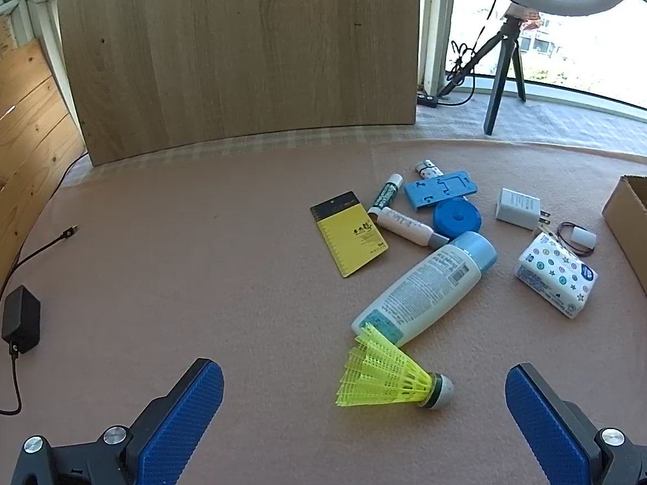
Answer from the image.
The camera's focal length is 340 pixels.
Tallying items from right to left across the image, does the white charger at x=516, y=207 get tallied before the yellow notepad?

yes

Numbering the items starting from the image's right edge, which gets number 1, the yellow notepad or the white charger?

the white charger

